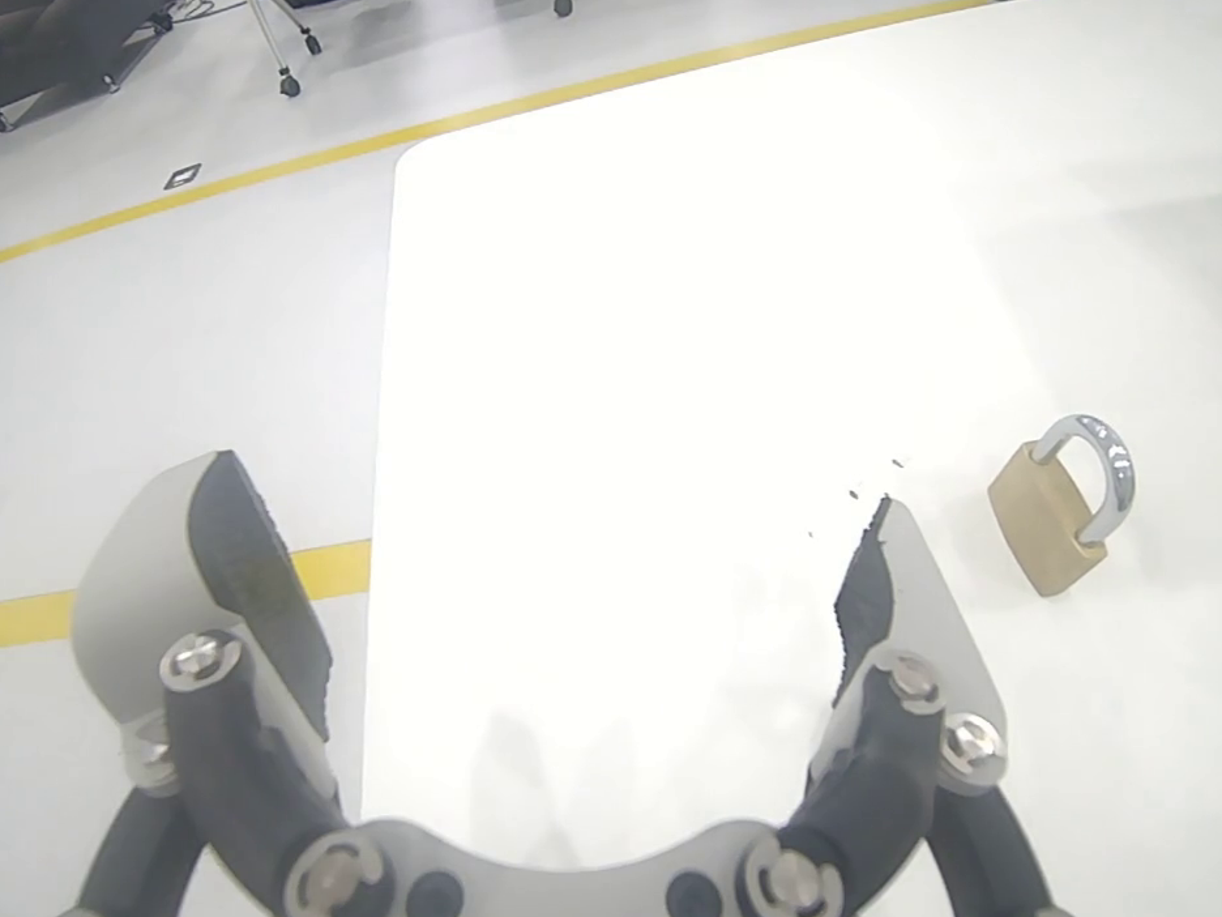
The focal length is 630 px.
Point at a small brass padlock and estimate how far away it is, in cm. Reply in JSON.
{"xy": [1046, 524], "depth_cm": 20.2}
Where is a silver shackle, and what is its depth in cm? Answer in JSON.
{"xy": [1110, 472], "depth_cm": 17.3}
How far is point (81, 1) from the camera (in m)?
2.727
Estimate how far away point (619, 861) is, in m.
0.197
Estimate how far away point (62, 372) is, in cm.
163.8
